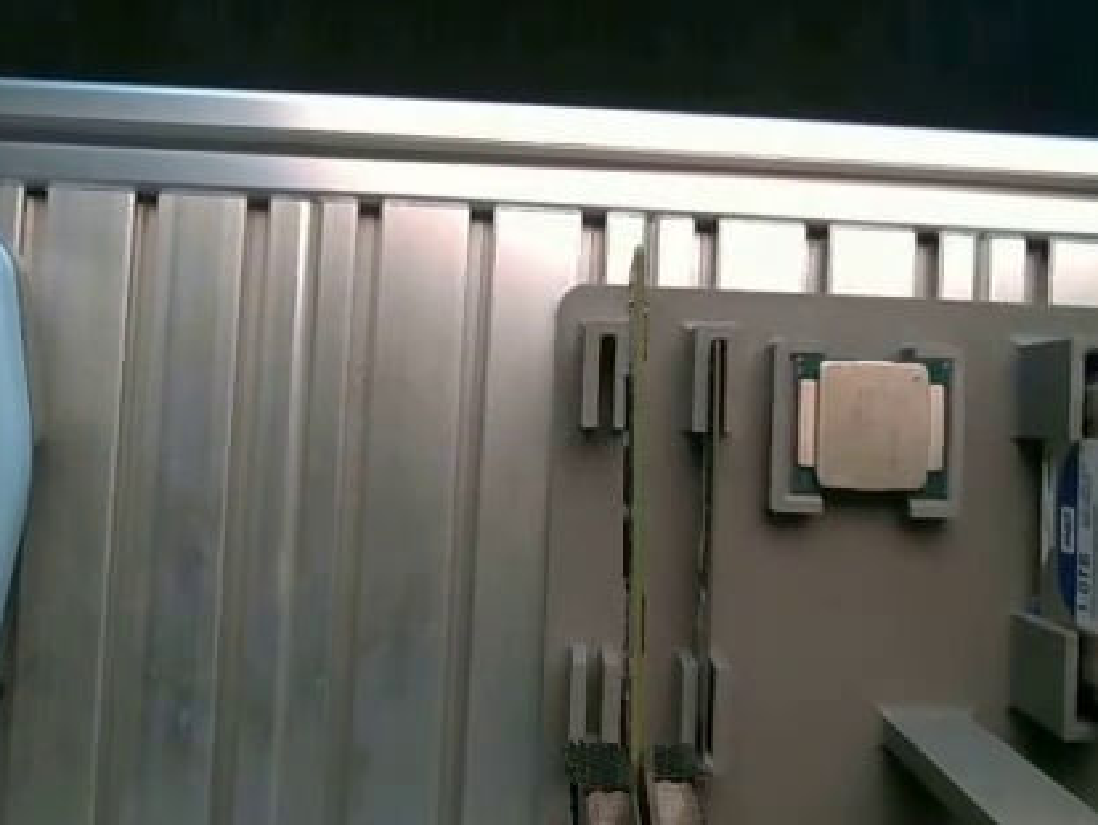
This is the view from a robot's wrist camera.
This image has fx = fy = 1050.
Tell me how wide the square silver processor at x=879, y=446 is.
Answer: Looks like 39 mm.
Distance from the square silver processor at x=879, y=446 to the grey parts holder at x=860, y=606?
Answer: Just about 57 mm.
